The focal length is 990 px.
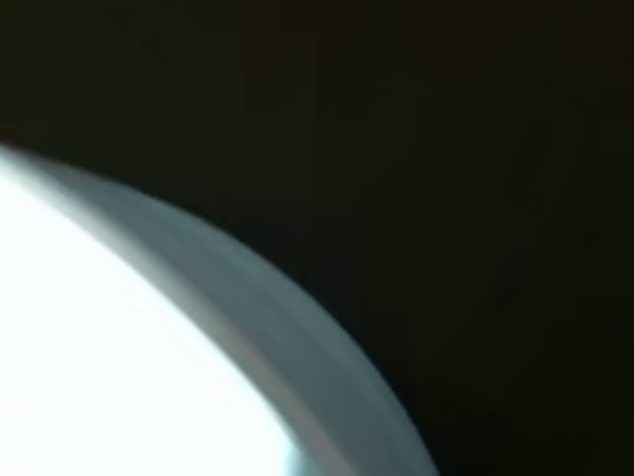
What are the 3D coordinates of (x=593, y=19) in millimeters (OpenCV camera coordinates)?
(27, -21, 95)

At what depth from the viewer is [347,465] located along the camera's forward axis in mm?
85

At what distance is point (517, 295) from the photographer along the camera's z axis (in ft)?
0.329

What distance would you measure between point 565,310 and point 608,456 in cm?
1.6

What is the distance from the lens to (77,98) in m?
0.113

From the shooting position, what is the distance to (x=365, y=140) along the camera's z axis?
0.103 meters

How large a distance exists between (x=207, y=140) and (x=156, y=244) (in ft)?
0.052

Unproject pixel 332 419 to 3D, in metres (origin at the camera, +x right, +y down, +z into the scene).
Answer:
(0.002, 0.016, 0.088)

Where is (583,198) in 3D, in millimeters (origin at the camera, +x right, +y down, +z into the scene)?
(27, -4, 97)

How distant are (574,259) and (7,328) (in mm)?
62

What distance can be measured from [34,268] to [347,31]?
4.2 cm

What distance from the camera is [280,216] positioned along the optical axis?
0.107 m

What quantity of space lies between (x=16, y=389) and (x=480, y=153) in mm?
58

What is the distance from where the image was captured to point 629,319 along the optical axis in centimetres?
9.7

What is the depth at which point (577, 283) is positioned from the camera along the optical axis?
0.098m

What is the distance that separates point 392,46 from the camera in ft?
0.333

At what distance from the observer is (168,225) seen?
0.105 m

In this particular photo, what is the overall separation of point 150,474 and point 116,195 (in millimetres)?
31
